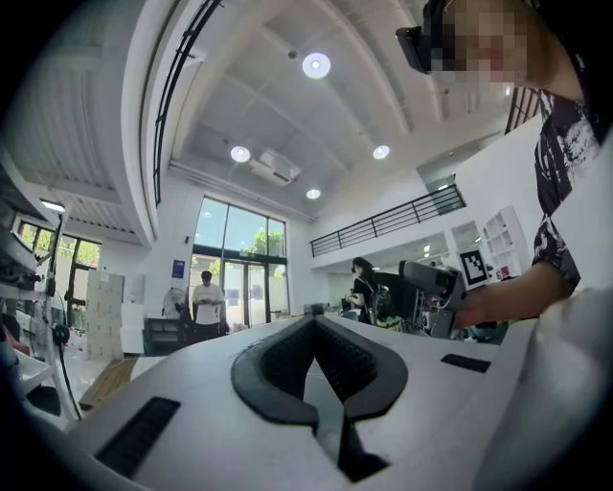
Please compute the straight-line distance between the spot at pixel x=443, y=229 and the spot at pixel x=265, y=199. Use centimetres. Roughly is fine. 635 cm
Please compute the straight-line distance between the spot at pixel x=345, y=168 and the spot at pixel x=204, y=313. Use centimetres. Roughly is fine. 720 cm
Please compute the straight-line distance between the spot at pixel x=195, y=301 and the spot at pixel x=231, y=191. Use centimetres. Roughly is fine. 389 cm
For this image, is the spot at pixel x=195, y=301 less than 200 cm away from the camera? nope
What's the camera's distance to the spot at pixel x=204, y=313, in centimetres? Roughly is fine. 292 cm
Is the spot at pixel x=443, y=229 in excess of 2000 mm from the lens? yep
